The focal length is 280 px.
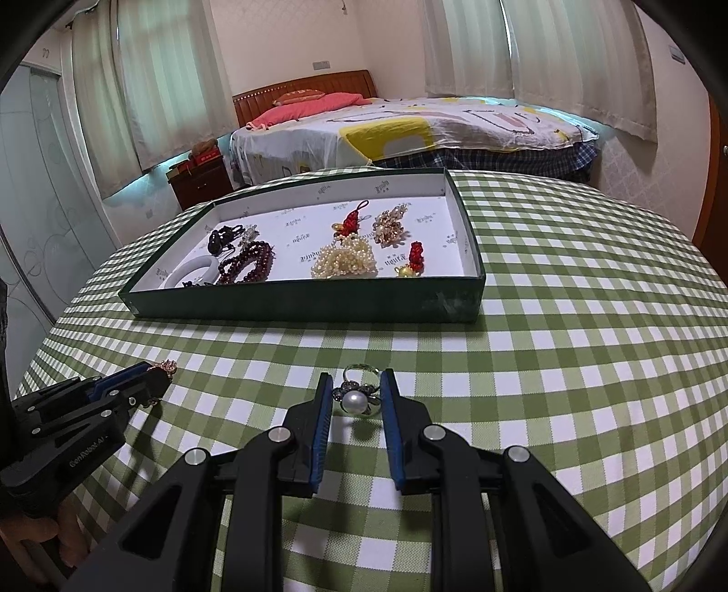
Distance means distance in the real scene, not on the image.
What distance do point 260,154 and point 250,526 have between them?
130.7 centimetres

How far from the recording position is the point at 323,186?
0.32 m

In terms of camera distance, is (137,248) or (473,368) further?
(137,248)

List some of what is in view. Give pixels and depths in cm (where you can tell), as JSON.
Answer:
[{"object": "green tray", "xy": [319, 305], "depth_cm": 17.0}, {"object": "pearl ring", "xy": [357, 396]}]

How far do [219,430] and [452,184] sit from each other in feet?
0.92

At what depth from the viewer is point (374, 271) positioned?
20.8 centimetres

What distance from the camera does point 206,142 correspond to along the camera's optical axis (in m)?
1.64

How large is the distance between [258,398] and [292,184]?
27.7cm

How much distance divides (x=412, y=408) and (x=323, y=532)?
69mm

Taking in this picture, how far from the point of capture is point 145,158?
1497mm

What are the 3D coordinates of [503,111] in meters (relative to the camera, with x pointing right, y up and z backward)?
(0.621, 0.839, -0.815)

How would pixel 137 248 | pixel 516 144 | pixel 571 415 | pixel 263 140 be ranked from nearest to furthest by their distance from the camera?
pixel 571 415 → pixel 137 248 → pixel 516 144 → pixel 263 140

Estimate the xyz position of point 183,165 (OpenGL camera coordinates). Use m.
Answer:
(-1.282, 1.107, -1.587)

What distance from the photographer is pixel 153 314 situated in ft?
0.73

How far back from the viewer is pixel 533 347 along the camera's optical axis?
0.14 meters

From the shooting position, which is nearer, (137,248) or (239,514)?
(239,514)

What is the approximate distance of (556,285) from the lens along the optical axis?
0.551 feet

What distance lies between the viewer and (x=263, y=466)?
6.0cm
